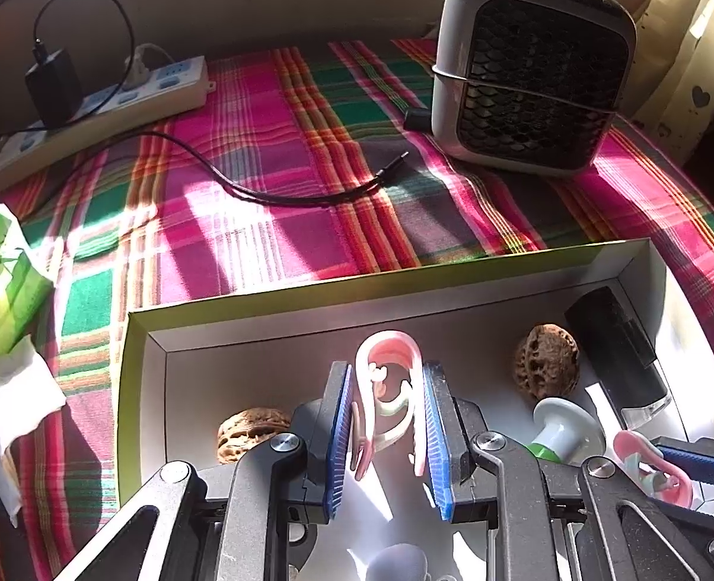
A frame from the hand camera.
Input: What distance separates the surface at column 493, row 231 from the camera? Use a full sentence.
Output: The camera depth at the surface at column 493, row 231 is 18.8cm.
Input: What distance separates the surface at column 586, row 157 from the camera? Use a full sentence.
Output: The camera depth at the surface at column 586, row 157 is 18.7cm.
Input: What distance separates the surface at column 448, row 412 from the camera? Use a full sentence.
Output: The camera depth at the surface at column 448, row 412 is 9.0cm.
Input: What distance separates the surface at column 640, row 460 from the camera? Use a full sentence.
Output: The camera depth at the surface at column 640, row 460 is 9.8cm.
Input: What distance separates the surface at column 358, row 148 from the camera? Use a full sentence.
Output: The camera depth at the surface at column 358, row 148 is 22.5cm.
